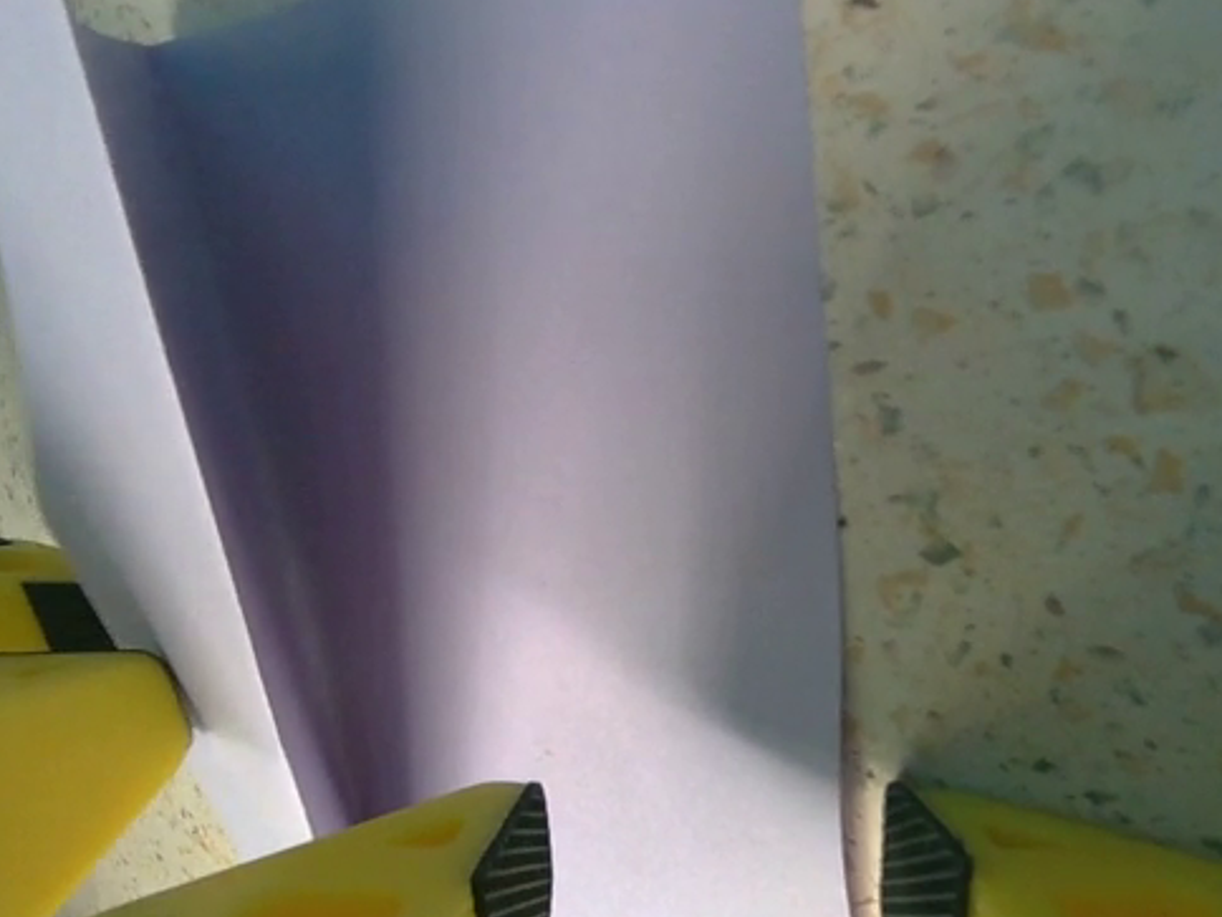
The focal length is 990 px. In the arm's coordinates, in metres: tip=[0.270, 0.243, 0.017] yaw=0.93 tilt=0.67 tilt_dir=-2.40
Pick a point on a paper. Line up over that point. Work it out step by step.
Paper: at (417, 271)
Going straight down, the gripper lands at: (781, 778)
Error right in the picture ≈ -0.047 m
Error up in the picture ≈ 0.047 m
Picture right, in the arm's axes = (cos(yaw), sin(yaw)) = (cos(0.93), sin(0.93)) = (0.598, 0.802)
Picture up, in the arm's axes = (-sin(yaw), cos(yaw)) = (-0.802, 0.598)
Move = error right × picture right + error up × picture up = -0.047 × (0.598, 0.802) + 0.047 × (-0.802, 0.598) = (-0.066, -0.010) m
Target = tip + move = (0.270, 0.243) + (-0.066, -0.010) = (0.204, 0.233) m
Distance to move = √((-0.066)² + (-0.010)²) = 0.067 m
Lined up already (within 0.02 m)? 0.067 ≥ 0.02, so no
